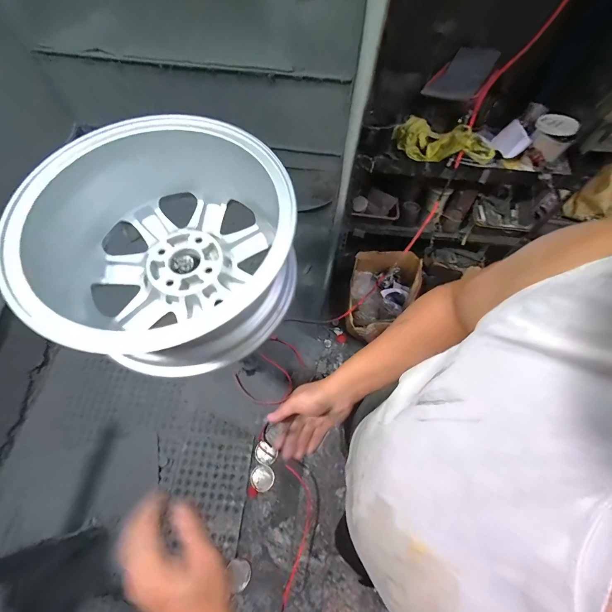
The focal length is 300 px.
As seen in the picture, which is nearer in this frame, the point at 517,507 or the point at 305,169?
the point at 517,507

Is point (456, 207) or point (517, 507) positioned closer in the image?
point (517, 507)

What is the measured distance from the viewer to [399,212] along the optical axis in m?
1.294

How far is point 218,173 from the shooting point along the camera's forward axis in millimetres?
618

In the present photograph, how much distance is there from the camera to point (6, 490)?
1.256 m

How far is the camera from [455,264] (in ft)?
5.299

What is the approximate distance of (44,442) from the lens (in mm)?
1331

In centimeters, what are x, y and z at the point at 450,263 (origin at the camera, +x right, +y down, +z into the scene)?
(76.7, -22.3, 161.9)

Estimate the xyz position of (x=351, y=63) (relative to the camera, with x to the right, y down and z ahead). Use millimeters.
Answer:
(151, -806, 1015)

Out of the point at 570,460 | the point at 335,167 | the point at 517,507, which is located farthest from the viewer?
the point at 335,167

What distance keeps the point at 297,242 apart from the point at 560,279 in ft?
5.886

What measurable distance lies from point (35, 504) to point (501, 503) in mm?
1788

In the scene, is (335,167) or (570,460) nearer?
(570,460)

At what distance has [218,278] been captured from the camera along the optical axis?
1.854ft

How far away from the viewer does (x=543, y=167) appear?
105.5 centimetres

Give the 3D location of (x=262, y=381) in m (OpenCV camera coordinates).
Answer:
(-0.204, 0.356, 1.435)

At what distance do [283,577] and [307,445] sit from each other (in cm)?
104.8

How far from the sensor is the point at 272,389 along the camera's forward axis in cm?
143.9

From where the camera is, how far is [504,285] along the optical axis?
0.301 meters

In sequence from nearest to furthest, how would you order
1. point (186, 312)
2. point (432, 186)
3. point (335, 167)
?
point (186, 312) → point (432, 186) → point (335, 167)

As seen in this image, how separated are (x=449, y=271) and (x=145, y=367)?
1589mm

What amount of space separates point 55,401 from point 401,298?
5.387 feet

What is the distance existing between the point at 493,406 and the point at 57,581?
5.592 ft
